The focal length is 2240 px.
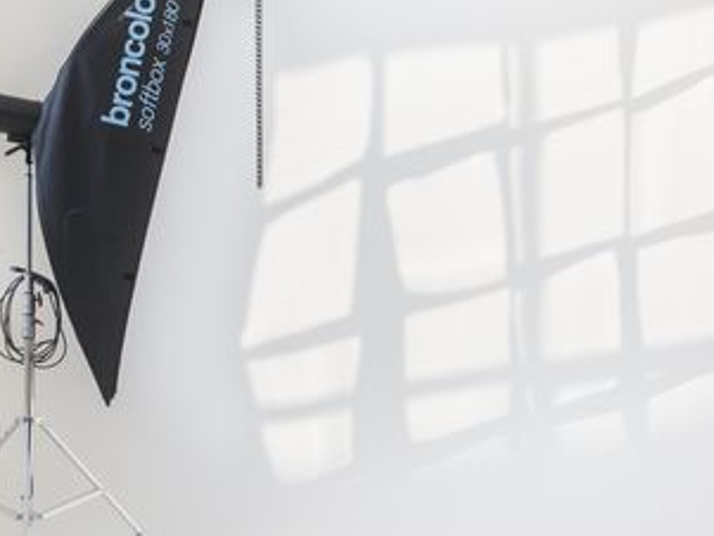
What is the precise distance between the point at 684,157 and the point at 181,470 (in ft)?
5.45

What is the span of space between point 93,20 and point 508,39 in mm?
1181

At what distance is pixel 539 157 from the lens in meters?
6.28

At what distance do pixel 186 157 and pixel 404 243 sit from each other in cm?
67

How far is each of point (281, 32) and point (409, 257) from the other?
73 cm

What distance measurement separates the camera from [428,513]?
20.7ft

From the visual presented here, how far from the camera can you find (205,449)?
6371mm

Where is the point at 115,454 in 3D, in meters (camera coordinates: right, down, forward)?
(-0.68, 0.52, 6.38)

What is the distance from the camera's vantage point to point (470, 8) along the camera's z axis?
20.6ft

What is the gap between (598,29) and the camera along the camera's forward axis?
6.26 meters

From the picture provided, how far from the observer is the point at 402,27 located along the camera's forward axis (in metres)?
6.32

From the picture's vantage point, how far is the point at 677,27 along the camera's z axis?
6.24 meters

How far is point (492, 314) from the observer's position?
6.31m

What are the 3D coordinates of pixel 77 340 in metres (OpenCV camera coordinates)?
(-0.77, 0.20, 6.27)

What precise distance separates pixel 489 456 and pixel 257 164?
1048 mm

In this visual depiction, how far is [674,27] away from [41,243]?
1895 millimetres

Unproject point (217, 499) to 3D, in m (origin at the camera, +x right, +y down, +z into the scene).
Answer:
(-0.39, 0.65, 6.36)

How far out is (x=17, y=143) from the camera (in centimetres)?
582
